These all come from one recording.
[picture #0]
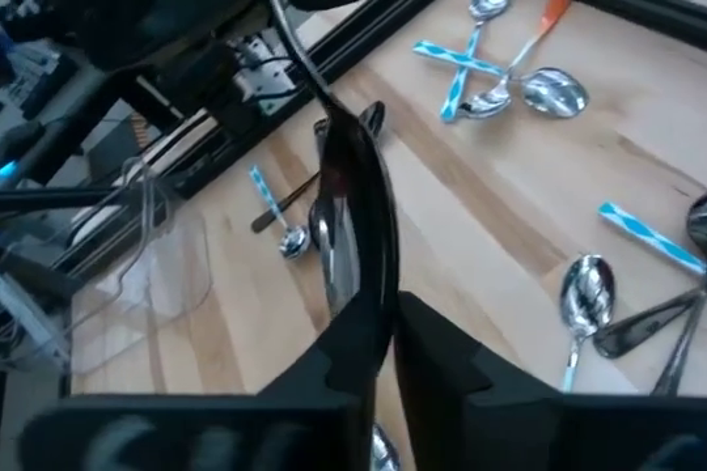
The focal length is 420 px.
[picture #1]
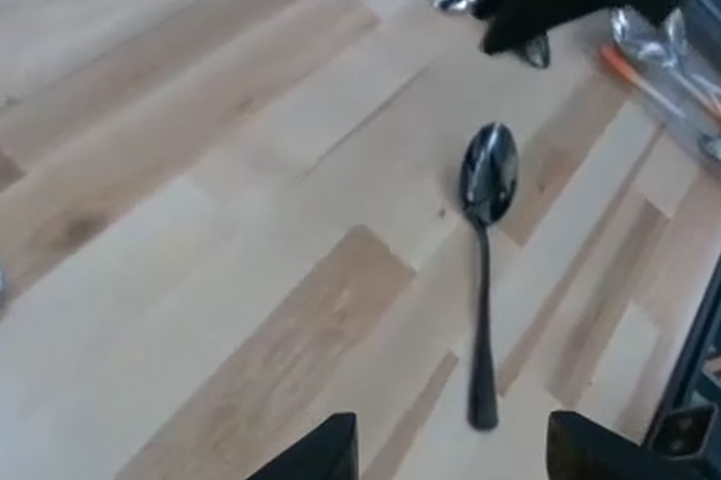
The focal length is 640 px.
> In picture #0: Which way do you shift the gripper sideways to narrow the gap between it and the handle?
Right.
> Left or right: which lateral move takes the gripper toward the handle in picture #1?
Right.
